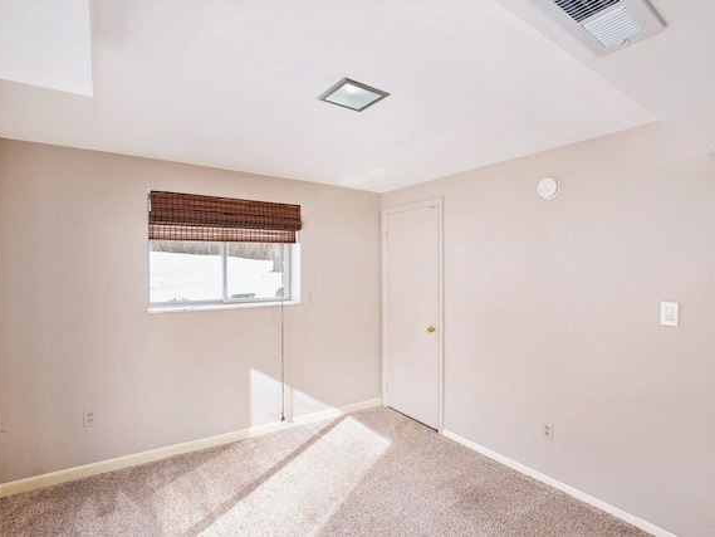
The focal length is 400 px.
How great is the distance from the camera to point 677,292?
2.08 m

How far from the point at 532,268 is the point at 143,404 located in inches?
120

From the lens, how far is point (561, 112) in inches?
81.3

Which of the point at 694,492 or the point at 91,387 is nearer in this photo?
the point at 694,492

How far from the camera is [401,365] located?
159 inches

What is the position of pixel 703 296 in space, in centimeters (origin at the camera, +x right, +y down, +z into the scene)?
(179, 14, 200)

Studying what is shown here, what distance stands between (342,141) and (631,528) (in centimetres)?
287

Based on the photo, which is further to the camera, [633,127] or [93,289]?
[93,289]

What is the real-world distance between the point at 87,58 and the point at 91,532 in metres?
2.43

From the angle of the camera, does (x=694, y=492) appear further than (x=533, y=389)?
No

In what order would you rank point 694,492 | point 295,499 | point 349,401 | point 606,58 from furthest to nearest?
point 349,401 → point 295,499 → point 694,492 → point 606,58

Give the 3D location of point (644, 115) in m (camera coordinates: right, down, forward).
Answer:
(1.52, -0.81, 2.06)

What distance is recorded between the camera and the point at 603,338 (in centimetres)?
239

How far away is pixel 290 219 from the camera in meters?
3.73

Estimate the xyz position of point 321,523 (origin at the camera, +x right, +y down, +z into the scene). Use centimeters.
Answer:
(-21, 148, 234)

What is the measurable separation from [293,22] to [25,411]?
2972 millimetres

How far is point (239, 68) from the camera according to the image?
170 cm

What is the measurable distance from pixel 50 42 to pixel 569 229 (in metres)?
2.72

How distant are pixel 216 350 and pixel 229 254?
2.72ft

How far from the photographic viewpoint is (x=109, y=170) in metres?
2.98

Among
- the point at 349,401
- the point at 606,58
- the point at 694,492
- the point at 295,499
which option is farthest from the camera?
the point at 349,401

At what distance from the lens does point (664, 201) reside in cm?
214

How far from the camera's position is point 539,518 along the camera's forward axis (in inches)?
91.4
